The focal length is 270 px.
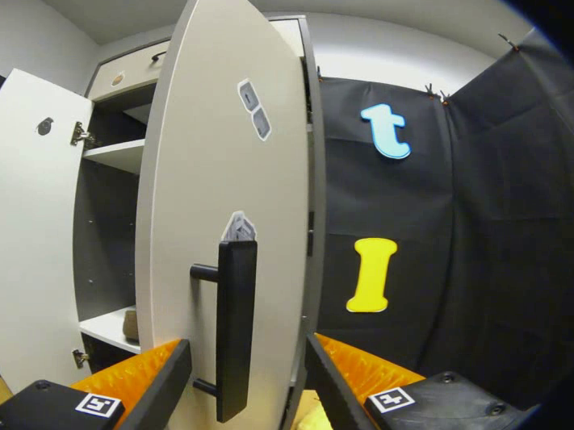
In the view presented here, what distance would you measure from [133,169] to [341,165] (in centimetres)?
72.1

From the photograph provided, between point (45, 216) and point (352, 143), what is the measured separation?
101.3 centimetres

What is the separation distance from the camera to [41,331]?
277 mm

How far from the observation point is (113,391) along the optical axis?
0.06 m

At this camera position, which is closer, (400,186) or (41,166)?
(41,166)

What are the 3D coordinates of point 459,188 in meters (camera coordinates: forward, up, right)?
(0.922, 0.136, 0.755)

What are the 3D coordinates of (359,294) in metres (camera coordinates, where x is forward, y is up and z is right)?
(0.924, -0.340, 0.290)

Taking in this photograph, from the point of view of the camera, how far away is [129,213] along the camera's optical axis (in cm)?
64.1

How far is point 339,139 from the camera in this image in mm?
966

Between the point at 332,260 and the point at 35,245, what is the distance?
2.964 feet

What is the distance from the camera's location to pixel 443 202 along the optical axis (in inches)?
36.98

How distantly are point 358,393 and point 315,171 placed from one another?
1.017 ft

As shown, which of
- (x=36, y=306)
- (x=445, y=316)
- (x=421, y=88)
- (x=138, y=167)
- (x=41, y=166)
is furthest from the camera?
(x=421, y=88)

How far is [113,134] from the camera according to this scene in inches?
21.51

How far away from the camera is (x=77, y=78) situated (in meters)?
0.91

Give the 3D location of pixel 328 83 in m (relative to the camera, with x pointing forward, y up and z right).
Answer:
(1.005, 0.660, 0.213)

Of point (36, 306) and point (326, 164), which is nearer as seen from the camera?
point (36, 306)

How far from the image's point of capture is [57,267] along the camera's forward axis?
36.3cm

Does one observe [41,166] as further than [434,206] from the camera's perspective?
No

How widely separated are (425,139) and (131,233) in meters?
1.19

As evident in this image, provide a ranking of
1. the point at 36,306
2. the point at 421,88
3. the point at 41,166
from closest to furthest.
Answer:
the point at 36,306
the point at 41,166
the point at 421,88

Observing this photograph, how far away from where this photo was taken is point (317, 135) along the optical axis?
0.35 metres

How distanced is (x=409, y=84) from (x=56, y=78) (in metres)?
1.85
